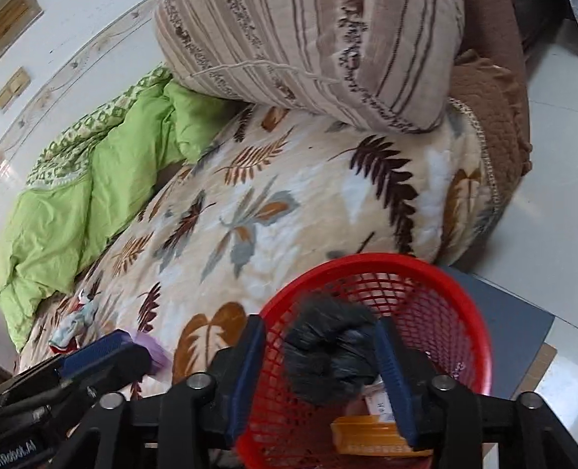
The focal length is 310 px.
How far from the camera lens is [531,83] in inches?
33.53

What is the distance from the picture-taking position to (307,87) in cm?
39.1

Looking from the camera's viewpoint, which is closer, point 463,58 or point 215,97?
point 463,58

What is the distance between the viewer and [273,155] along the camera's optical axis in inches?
20.26

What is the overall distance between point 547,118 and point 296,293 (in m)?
1.08

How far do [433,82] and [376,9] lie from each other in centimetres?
10.1

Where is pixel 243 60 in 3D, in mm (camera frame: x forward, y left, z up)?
(498, 91, 320)

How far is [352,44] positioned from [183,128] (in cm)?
58.8

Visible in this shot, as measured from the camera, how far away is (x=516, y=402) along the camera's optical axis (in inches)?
2.25

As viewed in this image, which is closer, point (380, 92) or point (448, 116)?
point (380, 92)

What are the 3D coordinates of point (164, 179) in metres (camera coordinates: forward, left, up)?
(0.832, 0.364, 0.160)

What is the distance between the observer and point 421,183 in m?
0.32

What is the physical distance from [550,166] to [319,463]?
36.45 inches

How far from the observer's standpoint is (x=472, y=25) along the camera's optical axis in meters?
0.36

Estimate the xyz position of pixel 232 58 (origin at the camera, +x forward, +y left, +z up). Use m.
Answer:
(0.514, 0.116, 0.337)

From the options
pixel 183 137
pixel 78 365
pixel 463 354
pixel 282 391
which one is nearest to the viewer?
pixel 78 365

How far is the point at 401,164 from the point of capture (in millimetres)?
329

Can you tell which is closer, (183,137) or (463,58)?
(463,58)

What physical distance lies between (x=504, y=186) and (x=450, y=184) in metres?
0.16

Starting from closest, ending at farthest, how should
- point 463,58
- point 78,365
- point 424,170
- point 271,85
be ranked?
1. point 78,365
2. point 424,170
3. point 463,58
4. point 271,85

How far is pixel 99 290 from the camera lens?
0.61 m

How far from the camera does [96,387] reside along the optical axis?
106 millimetres

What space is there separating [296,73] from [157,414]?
16.40 inches
